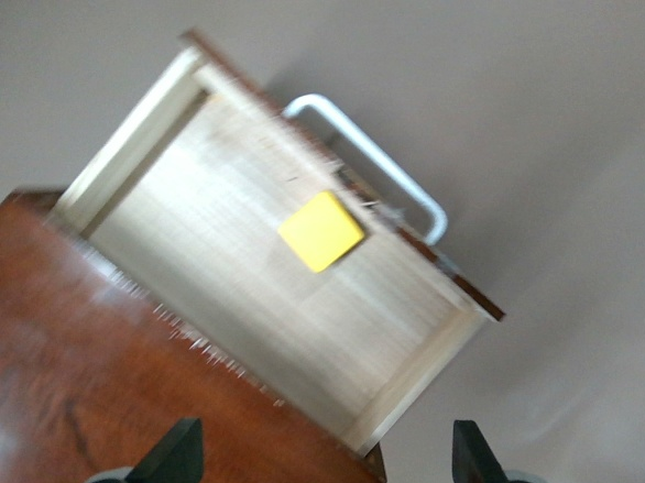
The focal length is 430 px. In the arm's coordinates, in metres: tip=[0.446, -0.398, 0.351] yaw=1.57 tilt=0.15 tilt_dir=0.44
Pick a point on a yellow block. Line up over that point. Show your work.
Yellow block: at (321, 231)
Where the gripper would land: (327, 279)
Gap right in the picture ≈ -0.004 m
Gap up in the picture ≈ 0.047 m
Picture right, in the arm's axes = (cos(yaw), sin(yaw)) = (cos(1.57), sin(1.57)) = (0.001, 1.000)
Picture up, in the arm's axes = (-sin(yaw), cos(yaw)) = (-1.000, 0.001)
Move = gap right · picture right + gap up · picture up = -0.004 · (0.001, 1.000) + 0.047 · (-1.000, 0.001) = (-0.047, -0.004) m
New position = tip + move = (0.446, -0.398) + (-0.047, -0.004) = (0.399, -0.402) m
Distance to move = √((-0.047)² + (-0.004)²) = 0.047 m
Lined up already (within 0.02 m)? 0.047 ≥ 0.02, so no
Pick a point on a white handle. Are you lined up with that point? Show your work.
White handle: at (436, 230)
Where the gripper would land: (327, 279)
Gap right in the picture ≈ 0.109 m
Gap up in the picture ≈ 0.038 m
Picture right, in the arm's axes = (cos(yaw), sin(yaw)) = (cos(1.57), sin(1.57)) = (0.001, 1.000)
Picture up, in the arm's axes = (-sin(yaw), cos(yaw)) = (-1.000, 0.001)
Move = gap right · picture right + gap up · picture up = 0.109 · (0.001, 1.000) + 0.038 · (-1.000, 0.001) = (-0.038, 0.109) m
New position = tip + move = (0.446, -0.398) + (-0.038, 0.109) = (0.408, -0.289) m
Distance to move = √((-0.038)² + 0.109²) = 0.115 m
Lined up (within 0.02 m)? 0.115 ≥ 0.02, so no
